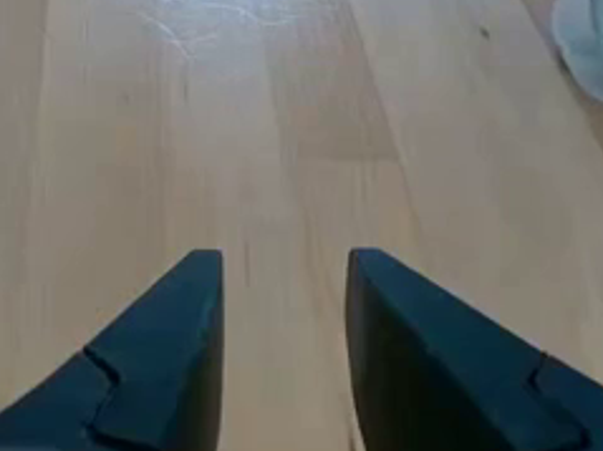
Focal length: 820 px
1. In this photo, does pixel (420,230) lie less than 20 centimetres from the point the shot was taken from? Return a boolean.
False
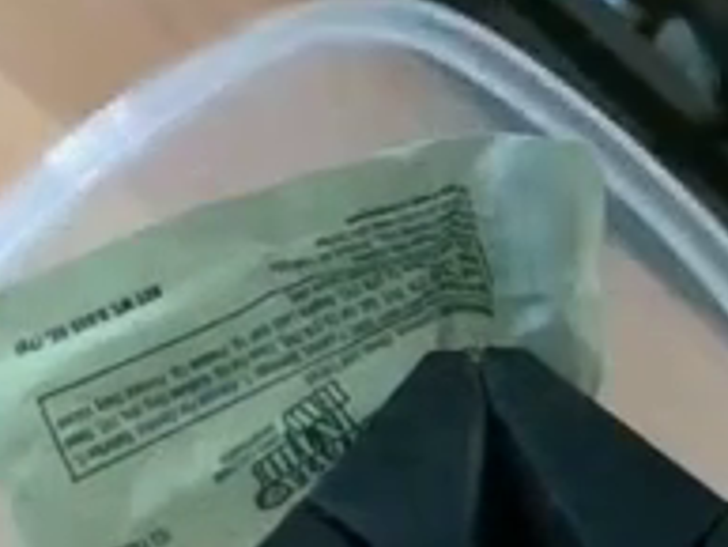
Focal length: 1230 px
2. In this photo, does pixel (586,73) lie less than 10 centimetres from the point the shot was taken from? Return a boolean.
False
